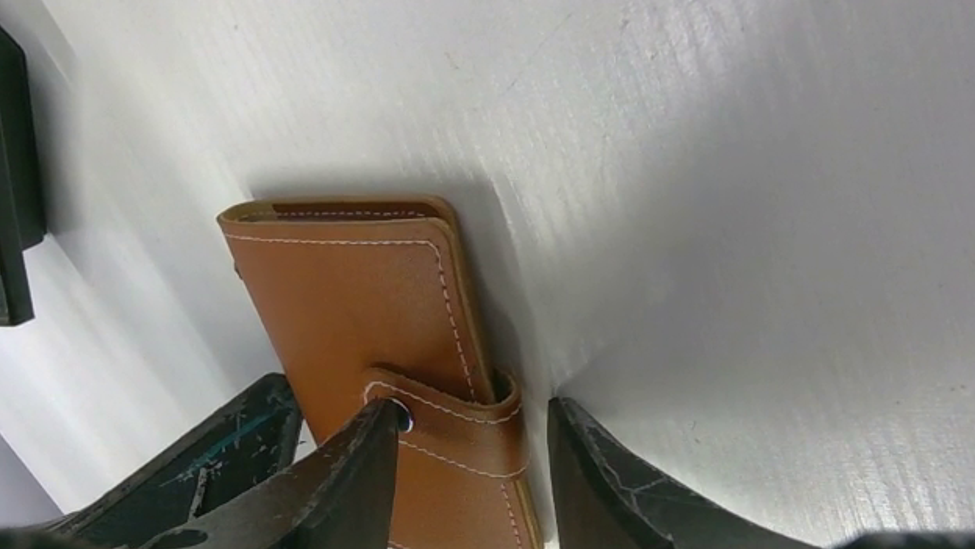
From the end effector fingertips to the wallet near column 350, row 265 it is 0.042 metres.
